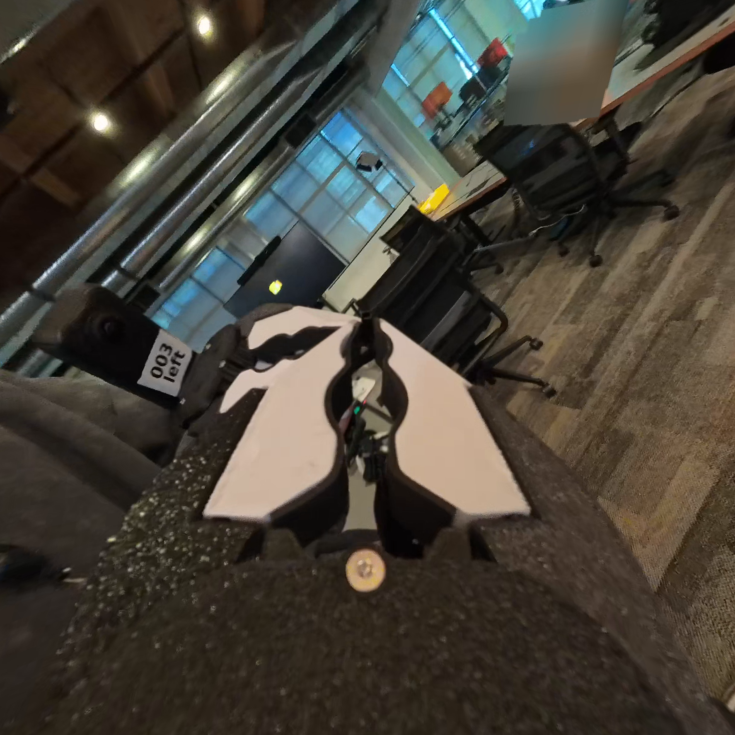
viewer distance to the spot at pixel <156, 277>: 4.92 m
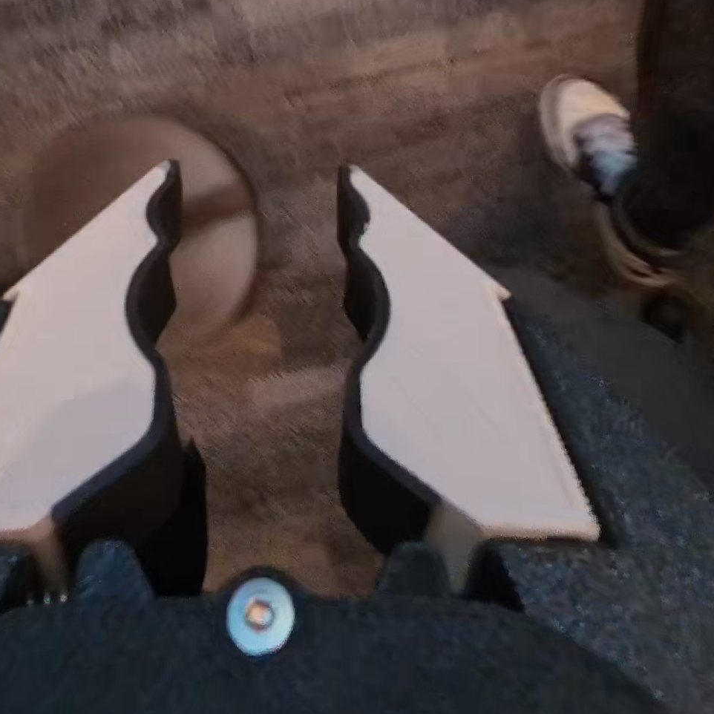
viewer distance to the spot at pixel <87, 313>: 0.08 m
